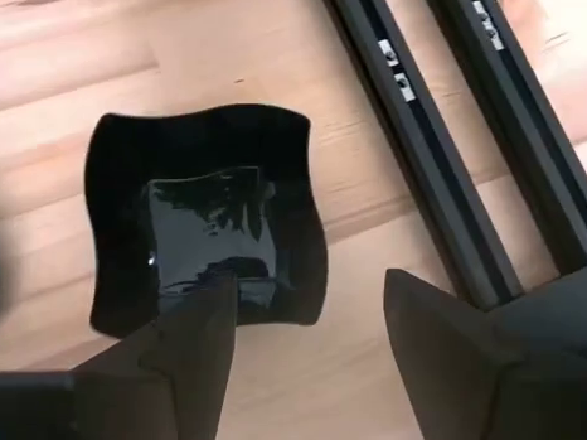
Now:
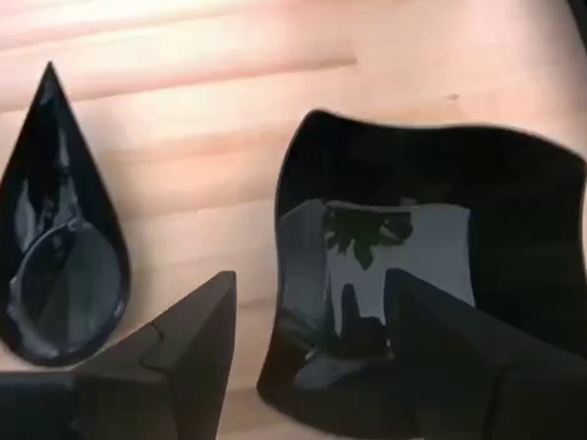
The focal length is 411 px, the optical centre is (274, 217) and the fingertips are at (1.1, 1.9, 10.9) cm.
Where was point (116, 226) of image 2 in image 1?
out of view
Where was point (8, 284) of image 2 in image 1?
out of view
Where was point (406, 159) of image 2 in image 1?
[190, 139]
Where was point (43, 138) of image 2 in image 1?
out of view
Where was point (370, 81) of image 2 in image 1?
[172, 78]
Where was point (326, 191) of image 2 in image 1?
[140, 174]
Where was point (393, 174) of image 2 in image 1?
[188, 151]
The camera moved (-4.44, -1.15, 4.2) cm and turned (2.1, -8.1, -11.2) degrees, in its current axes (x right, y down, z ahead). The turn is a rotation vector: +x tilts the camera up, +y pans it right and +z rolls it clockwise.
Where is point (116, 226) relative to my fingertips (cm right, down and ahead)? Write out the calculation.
Same point in image 1: out of view, so can't triangulate
Estimated depth ≈ 13.9 cm
Right of the camera = (x - centre x) * depth / focal length = (116 - 274) * 13.9 / 411 = -5.3 cm
Down from the camera = (y - centre y) * depth / focal length = (226 - 217) * 13.9 / 411 = 0.3 cm
Offset = (right, down, depth) - fingertips = (-5.3, 0.3, 13.9) - (1.1, 1.9, 10.9) = (-6.4, -1.6, 3.0) cm
Between the fingers? no
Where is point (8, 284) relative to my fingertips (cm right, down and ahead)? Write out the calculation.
Same point in image 1: out of view, so can't triangulate
Estimated depth ≈ 13.7 cm
Right of the camera = (x - centre x) * depth / focal length = (8 - 274) * 13.7 / 411 = -8.9 cm
Down from the camera = (y - centre y) * depth / focal length = (284 - 217) * 13.7 / 411 = 2.2 cm
Offset = (right, down, depth) - fingertips = (-8.9, 2.2, 13.7) - (1.1, 1.9, 10.9) = (-10.0, 0.3, 2.8) cm
Between the fingers? no
